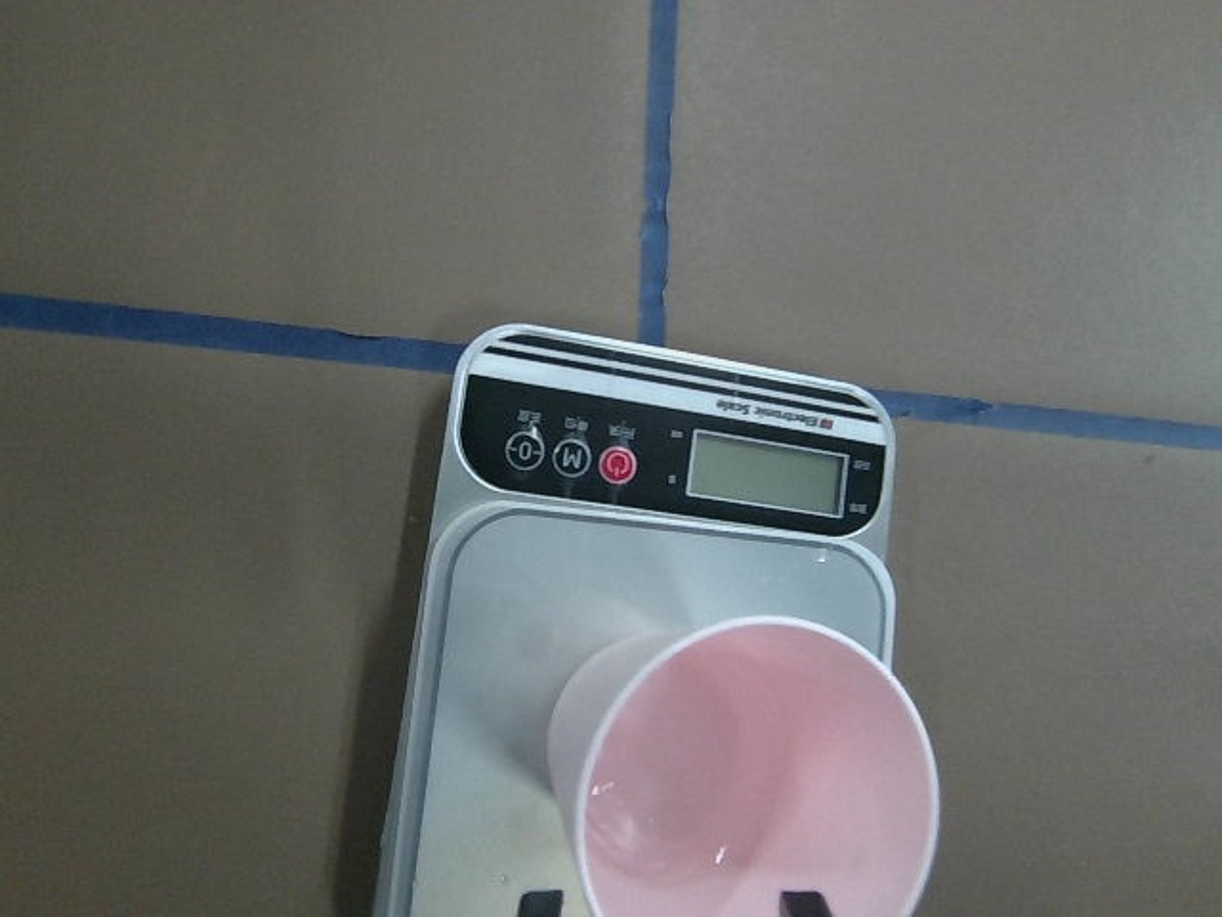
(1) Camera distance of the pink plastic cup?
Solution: 24.6 cm
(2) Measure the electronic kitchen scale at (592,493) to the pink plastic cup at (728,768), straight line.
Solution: 8.8 cm
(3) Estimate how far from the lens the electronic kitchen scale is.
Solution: 27.2 cm
